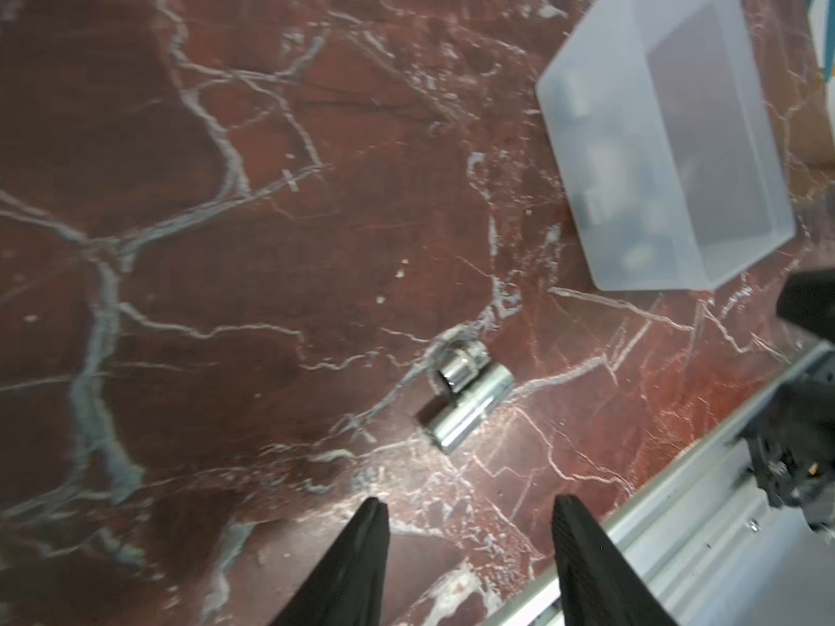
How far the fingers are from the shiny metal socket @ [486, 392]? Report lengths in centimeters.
8.0 centimeters
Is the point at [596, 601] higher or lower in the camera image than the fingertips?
lower
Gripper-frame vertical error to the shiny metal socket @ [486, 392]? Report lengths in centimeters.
down: 2.4 centimeters
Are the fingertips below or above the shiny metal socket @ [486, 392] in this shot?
below
